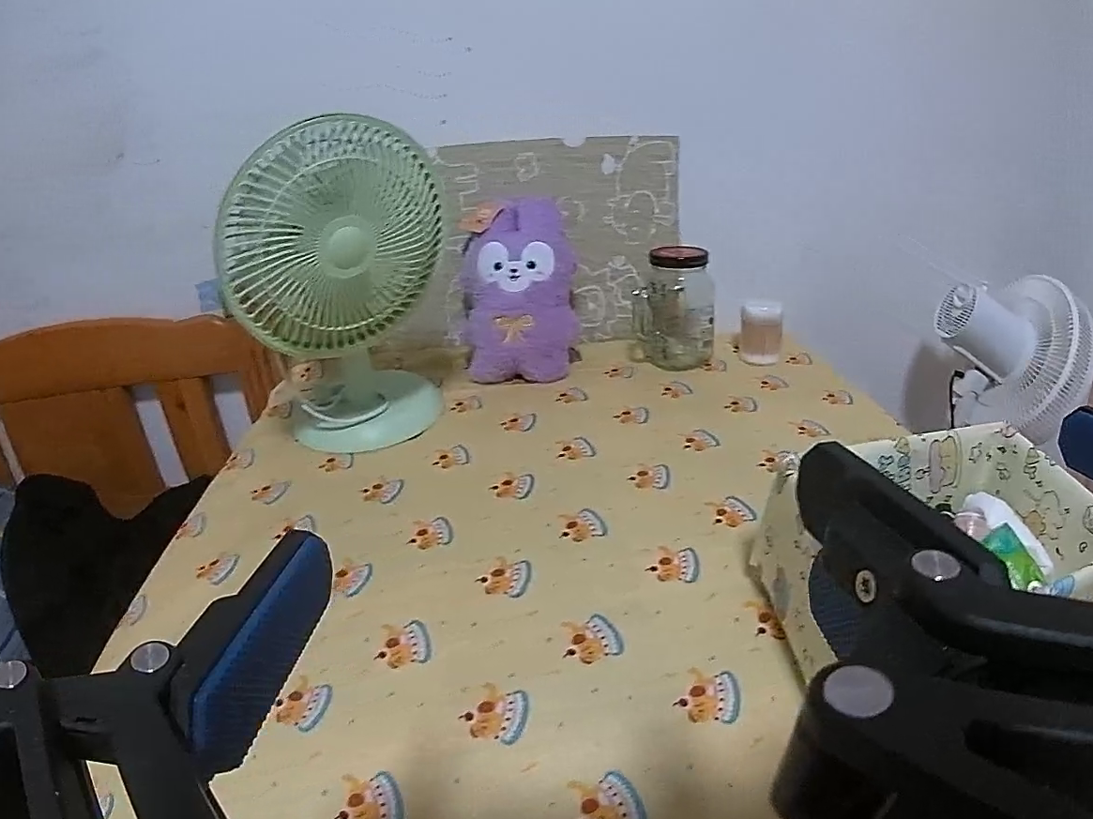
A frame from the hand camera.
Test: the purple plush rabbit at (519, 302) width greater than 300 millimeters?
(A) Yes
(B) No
(B) No
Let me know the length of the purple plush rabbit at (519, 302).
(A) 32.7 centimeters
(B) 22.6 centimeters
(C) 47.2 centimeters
(B) 22.6 centimeters
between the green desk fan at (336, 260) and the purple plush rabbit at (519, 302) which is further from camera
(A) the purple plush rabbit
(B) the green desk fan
(A) the purple plush rabbit
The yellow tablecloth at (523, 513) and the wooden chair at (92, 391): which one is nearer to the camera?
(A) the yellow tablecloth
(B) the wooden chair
(A) the yellow tablecloth
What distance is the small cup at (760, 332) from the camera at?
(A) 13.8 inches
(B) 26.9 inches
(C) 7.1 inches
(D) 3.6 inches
(B) 26.9 inches
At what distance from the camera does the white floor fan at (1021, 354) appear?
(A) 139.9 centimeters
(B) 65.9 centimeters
(B) 65.9 centimeters
